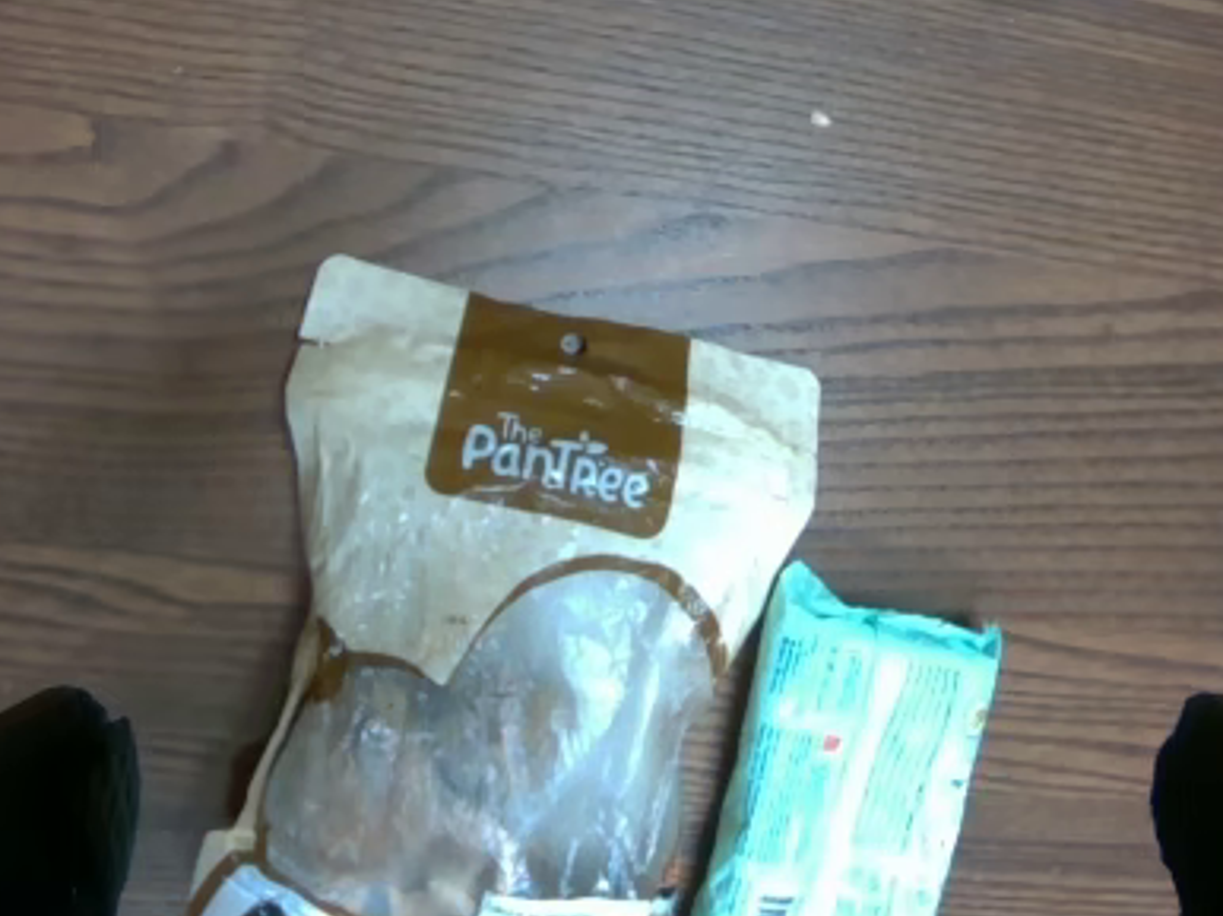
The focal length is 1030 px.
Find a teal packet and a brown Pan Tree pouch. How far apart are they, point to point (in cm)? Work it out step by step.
Teal packet: pixel (857, 768), depth: about 30.8 cm
Brown Pan Tree pouch: pixel (543, 629), depth: about 28.4 cm
Gap in the image plane: about 10.4 cm
Depth gap = 30.8 - 28.4 = 2.4 cm
Total distance = sqrt(gap in the image plane^2 + depth gap^2) = sqrt(10.4^2 + 2.4^2) = 10.7 cm
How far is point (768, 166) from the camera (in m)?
0.325
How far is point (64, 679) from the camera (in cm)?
29.1
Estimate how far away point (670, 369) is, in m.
0.310
